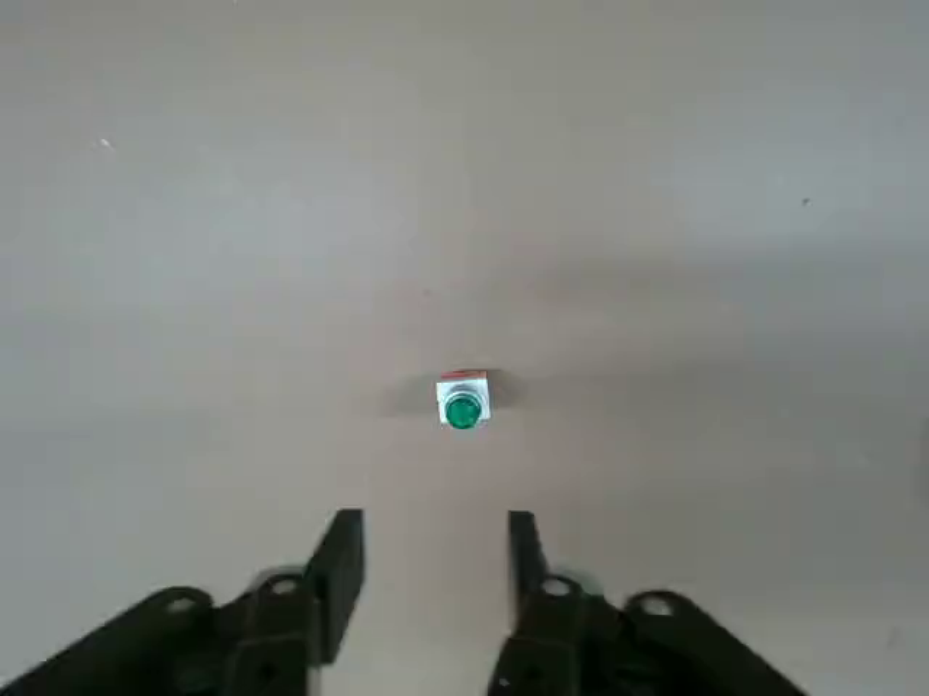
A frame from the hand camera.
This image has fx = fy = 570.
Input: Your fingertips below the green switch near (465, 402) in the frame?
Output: yes
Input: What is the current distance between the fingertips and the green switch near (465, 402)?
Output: 23.5 centimeters
